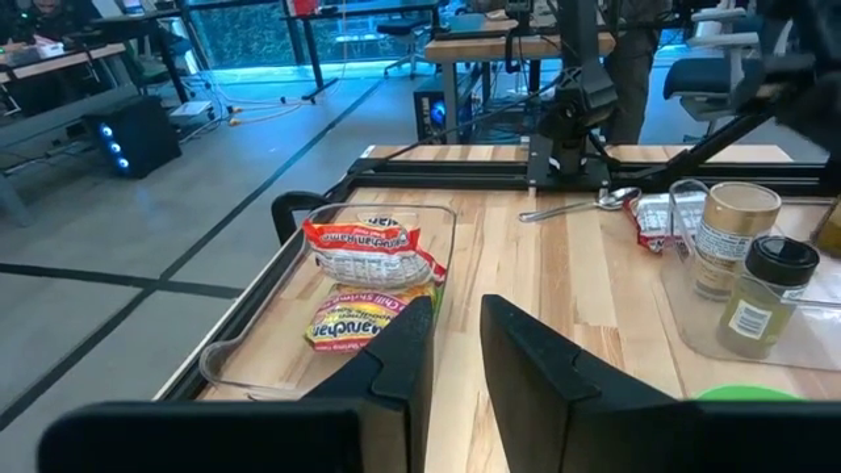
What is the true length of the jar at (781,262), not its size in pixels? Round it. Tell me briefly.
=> Based on the photo, the length of the jar at (781,262) is estimated at 0.11 m.
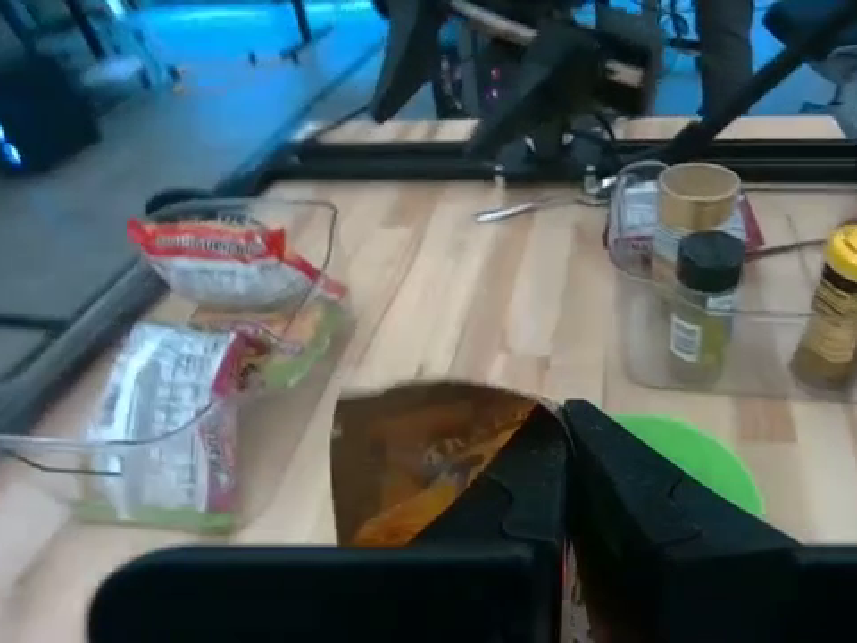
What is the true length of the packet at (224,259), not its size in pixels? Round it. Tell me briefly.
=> Based on the photo, the length of the packet at (224,259) is estimated at 0.12 m.
